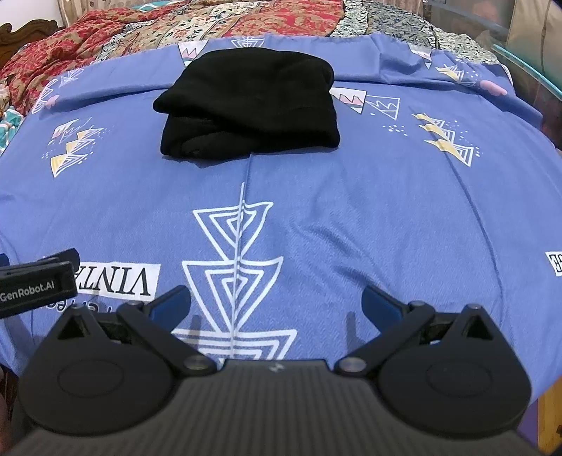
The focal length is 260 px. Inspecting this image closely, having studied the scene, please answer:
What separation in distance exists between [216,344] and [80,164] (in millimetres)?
329

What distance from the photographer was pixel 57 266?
0.102 m

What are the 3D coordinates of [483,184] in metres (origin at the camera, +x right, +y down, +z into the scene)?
(0.249, -0.047, 0.237)

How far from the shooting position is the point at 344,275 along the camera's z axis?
0.183 meters

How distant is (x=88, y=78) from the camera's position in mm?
481

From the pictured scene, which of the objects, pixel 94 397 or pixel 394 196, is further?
pixel 394 196

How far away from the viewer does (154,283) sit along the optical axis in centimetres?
18.9

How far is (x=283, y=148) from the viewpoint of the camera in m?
0.282

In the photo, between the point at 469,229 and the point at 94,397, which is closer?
the point at 94,397

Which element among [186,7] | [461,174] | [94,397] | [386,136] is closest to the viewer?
[94,397]

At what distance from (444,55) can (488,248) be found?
56.0 cm

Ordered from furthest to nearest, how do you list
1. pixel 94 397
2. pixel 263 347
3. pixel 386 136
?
pixel 386 136 → pixel 263 347 → pixel 94 397

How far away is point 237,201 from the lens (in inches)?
9.43

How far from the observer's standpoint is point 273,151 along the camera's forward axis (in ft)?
0.927

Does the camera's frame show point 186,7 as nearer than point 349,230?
No

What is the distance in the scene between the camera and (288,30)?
0.470 m

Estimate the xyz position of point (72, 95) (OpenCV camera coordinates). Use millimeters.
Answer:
(-517, -329, 456)

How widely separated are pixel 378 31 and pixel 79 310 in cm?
76.4

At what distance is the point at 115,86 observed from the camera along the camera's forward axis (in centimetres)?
44.7

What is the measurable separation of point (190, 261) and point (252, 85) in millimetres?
226

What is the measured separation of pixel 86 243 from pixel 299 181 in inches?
8.86

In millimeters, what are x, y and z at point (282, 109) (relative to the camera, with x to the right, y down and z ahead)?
(9, -127, 270)

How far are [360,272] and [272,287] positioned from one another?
6.5cm
